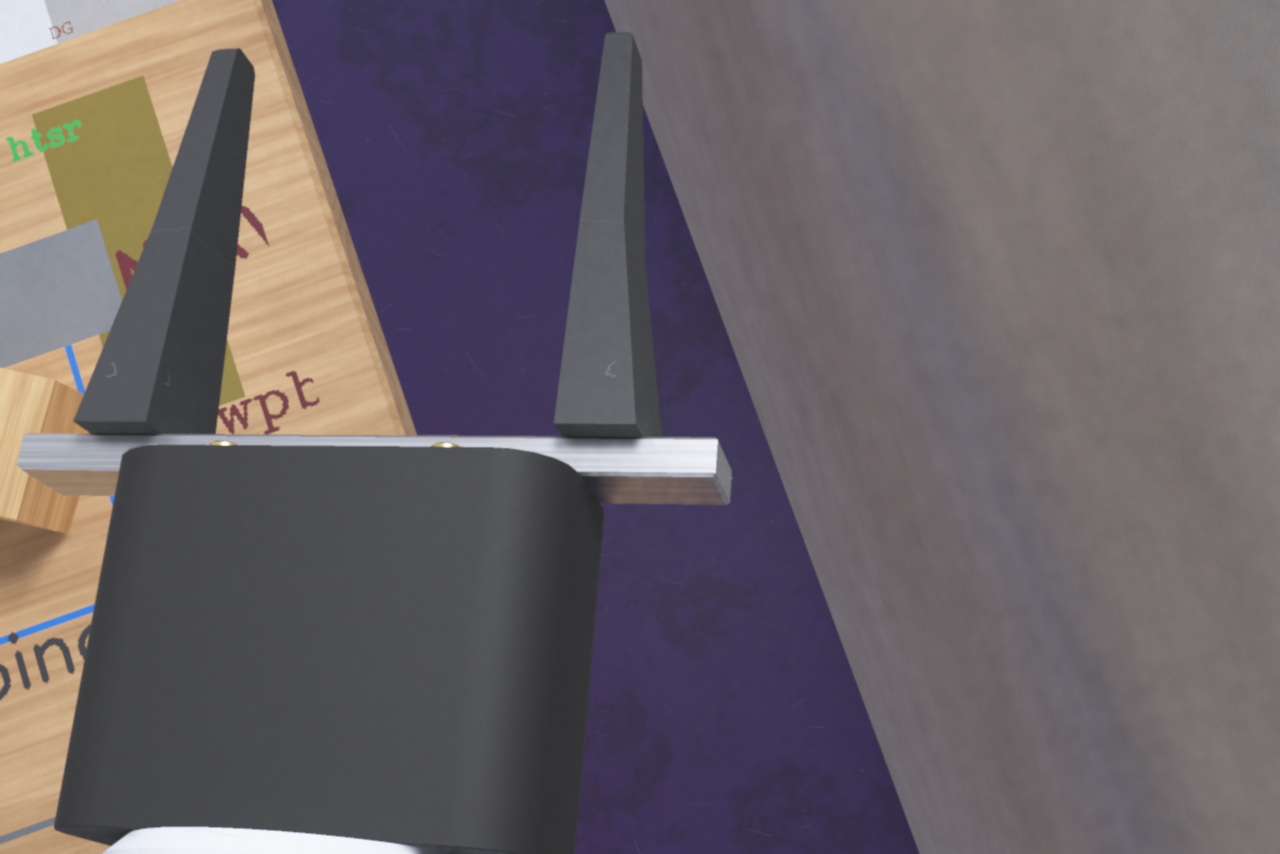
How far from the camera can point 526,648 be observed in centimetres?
23.9

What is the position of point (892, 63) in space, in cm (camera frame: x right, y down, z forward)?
(6.1, -8.8, 42.9)

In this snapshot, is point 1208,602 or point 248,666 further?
point 1208,602

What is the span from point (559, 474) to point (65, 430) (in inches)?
9.91

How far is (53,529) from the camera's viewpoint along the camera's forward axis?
0.466 m

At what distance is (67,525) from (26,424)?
4.0cm

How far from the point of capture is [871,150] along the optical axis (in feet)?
1.620

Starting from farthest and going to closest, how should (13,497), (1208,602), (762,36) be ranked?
(762,36), (13,497), (1208,602)

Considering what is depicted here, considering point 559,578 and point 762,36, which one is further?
point 762,36

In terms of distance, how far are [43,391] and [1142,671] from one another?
0.900 ft

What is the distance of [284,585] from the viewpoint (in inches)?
9.66

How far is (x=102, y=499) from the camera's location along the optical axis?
47.8 cm

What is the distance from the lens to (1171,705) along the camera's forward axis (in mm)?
381

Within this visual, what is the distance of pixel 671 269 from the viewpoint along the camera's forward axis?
4.104ft

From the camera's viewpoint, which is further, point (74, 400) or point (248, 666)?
point (74, 400)

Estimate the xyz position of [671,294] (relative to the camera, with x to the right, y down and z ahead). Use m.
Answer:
(0.022, -0.093, 1.248)

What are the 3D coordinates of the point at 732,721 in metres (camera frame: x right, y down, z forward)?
(0.062, 0.199, 1.199)

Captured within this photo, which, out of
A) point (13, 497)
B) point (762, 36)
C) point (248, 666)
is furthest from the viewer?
point (762, 36)

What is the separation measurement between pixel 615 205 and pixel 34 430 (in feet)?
0.764

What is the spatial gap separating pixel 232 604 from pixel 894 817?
99.3cm

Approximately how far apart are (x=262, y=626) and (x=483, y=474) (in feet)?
0.121

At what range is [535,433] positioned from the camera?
4.058ft

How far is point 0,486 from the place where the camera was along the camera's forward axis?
17.43 inches
